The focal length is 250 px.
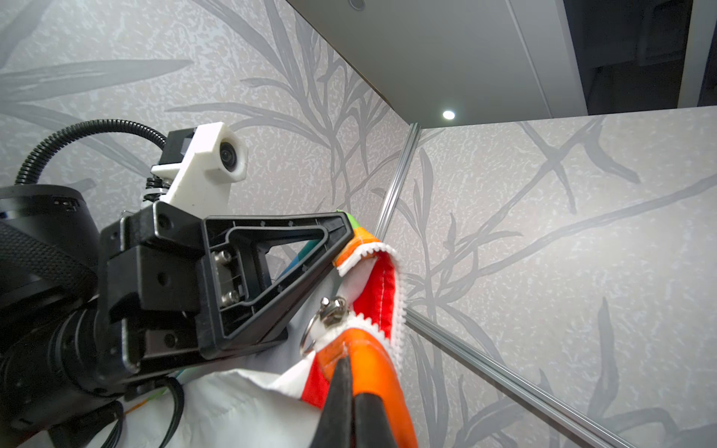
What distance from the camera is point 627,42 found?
71.22 inches

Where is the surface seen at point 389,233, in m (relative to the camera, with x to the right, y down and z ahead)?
(0.138, 0.024, 0.871)

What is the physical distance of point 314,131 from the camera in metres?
0.682

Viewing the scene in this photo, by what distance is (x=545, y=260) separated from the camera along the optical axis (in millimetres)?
542

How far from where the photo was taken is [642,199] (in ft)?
1.515

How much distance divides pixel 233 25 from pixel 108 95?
0.268m

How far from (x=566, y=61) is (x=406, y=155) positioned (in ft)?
5.636

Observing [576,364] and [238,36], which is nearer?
[576,364]

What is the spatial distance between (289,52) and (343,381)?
69.6 centimetres

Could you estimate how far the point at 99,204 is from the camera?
0.464 metres

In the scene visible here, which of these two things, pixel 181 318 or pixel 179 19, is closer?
pixel 181 318

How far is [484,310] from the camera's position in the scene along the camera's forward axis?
60.2 cm

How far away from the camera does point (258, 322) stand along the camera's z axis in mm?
122

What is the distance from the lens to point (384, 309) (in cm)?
13.0

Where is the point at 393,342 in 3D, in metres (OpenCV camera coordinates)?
(0.021, 0.053, 0.122)

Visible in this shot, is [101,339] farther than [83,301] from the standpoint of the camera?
No

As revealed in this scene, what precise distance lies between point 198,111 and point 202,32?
142mm
